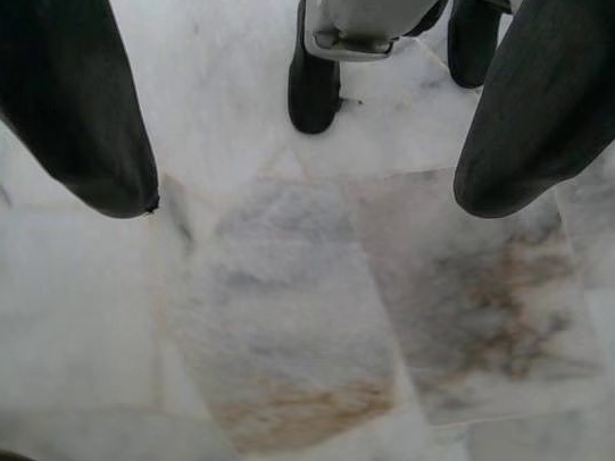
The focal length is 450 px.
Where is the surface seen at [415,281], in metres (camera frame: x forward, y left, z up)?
(0.729, -0.159, -0.076)

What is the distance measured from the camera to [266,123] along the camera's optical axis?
671mm

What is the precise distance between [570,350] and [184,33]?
2.405 ft

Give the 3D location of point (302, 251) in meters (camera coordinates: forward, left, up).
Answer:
(0.699, 0.008, -0.031)

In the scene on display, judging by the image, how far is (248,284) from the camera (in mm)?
697

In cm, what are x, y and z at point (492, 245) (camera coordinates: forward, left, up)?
(74.0, -27.4, -2.4)

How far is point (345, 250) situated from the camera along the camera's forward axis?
706 mm

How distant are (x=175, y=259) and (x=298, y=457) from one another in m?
0.348

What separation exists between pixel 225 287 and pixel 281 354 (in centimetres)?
13.0

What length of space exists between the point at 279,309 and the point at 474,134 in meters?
0.623

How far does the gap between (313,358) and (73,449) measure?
1.238 feet

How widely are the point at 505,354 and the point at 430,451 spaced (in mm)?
189

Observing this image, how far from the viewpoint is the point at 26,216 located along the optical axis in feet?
2.185

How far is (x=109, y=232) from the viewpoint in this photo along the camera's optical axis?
2.209 feet

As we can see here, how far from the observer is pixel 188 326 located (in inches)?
27.45

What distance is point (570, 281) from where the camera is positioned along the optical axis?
0.766 meters

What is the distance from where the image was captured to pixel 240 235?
68.7 cm

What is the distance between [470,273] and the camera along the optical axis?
74.1 cm
